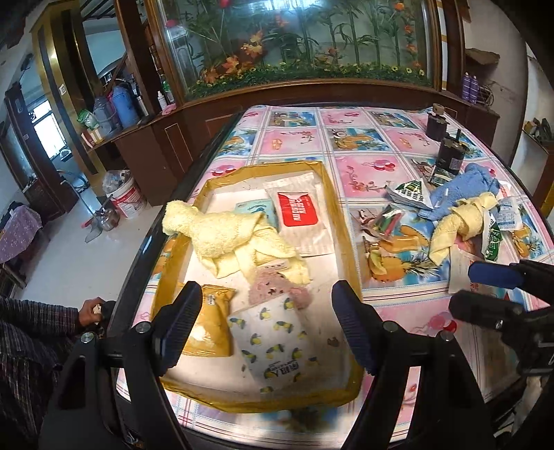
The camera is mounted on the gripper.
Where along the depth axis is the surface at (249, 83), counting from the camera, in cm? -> 114.4
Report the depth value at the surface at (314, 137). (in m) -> 0.448
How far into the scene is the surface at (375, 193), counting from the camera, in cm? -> 29.4
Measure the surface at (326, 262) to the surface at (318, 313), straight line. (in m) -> 0.060
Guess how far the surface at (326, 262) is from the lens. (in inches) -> 9.1
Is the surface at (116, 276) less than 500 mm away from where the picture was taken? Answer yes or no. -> no
